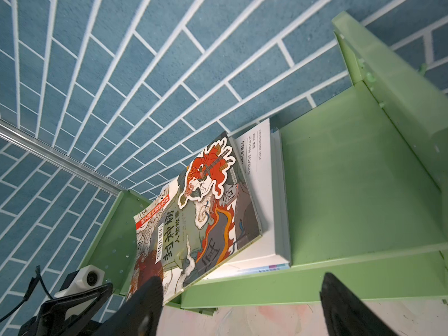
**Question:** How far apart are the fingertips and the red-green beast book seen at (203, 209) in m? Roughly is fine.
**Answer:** 0.16

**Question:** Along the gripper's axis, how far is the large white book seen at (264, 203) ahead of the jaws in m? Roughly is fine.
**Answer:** 0.10

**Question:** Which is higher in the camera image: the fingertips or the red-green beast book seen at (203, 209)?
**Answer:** the red-green beast book seen at (203, 209)

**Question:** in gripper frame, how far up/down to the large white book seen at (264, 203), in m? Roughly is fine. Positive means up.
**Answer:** -0.02

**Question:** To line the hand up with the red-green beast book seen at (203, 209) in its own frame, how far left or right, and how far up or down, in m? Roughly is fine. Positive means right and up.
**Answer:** [-0.04, -0.06]

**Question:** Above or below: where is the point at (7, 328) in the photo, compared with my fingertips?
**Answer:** below

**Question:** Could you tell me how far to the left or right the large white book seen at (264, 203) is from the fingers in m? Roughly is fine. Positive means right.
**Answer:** 0.03

